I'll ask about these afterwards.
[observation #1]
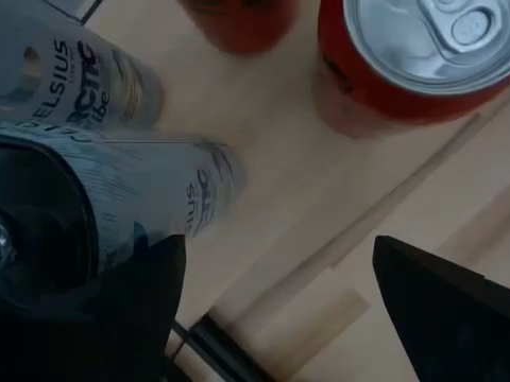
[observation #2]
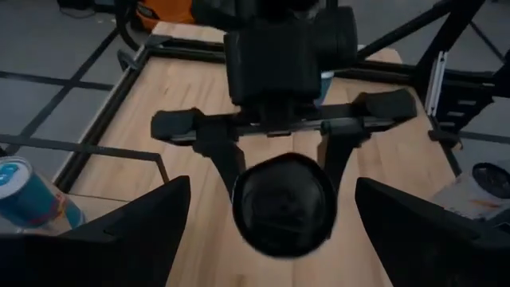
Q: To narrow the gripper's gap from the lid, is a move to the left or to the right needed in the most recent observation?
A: left
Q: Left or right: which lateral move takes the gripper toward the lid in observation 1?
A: right
